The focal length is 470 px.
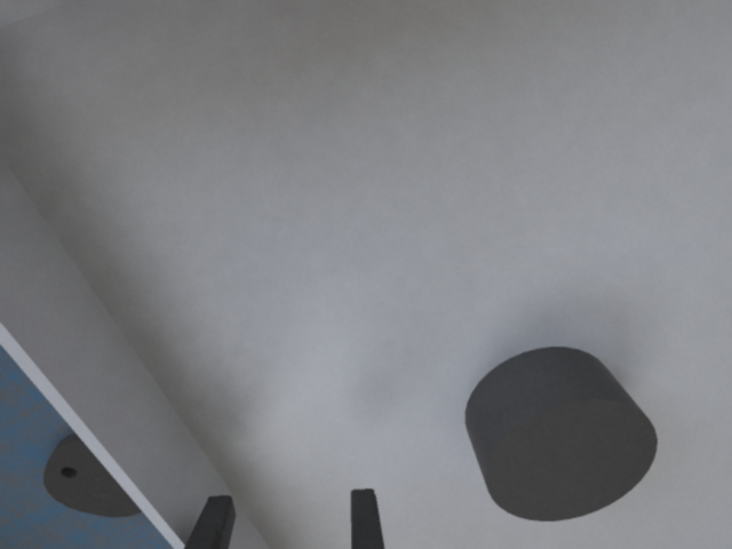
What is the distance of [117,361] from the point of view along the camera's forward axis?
0.10 metres

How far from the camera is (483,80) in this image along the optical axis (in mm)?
85

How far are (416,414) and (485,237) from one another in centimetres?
5.0

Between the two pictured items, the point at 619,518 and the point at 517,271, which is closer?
the point at 517,271

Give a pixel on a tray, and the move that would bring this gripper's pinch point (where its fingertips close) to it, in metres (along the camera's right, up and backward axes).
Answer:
(368,249), offset (0.017, 0.058, 0.011)

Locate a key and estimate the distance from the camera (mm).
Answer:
(85,482), 123 mm

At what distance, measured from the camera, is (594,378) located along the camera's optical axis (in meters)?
0.10

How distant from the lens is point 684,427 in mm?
131

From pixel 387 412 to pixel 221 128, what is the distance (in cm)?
7.7

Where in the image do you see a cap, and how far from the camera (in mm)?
[557, 435], 102 mm

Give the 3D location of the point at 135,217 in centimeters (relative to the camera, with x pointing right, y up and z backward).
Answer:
(-4.4, 1.1, -9.1)

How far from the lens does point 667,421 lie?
12.9cm

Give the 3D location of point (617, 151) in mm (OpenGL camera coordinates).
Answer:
(49, 24, -93)

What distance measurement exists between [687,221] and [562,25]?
51mm

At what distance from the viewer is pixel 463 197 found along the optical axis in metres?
0.10

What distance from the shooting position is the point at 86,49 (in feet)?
0.26

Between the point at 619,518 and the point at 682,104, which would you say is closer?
the point at 682,104

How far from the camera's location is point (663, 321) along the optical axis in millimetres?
113
